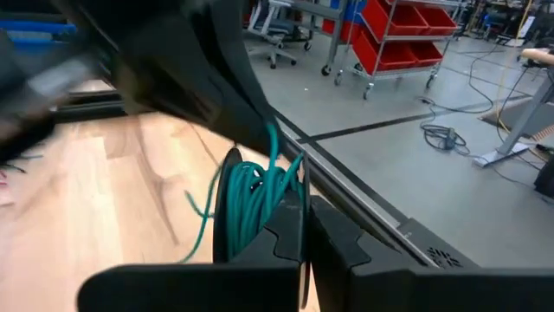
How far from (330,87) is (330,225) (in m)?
3.098

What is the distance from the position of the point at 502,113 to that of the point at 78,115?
11.628 ft

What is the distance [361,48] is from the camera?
9.457ft

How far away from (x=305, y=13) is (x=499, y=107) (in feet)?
7.971

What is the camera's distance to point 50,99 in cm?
10.6

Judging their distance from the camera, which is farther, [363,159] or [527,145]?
[527,145]

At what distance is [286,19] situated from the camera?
3.399 metres

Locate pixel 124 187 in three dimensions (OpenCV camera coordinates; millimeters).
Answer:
(-182, 35, 329)

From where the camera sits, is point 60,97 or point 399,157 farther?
point 399,157

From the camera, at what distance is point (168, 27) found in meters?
0.113

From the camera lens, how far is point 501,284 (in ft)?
0.117

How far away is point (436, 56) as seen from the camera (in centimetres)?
310.7

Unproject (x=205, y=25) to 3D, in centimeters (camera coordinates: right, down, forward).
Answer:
(-3.3, -6.1, 12.8)

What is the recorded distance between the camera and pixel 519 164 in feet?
6.850

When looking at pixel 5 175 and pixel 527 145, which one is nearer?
pixel 5 175

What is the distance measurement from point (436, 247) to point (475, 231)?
3.805ft

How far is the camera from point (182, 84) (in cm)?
12.2

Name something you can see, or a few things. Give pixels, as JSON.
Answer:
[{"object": "teal cord", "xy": [255, 198]}]
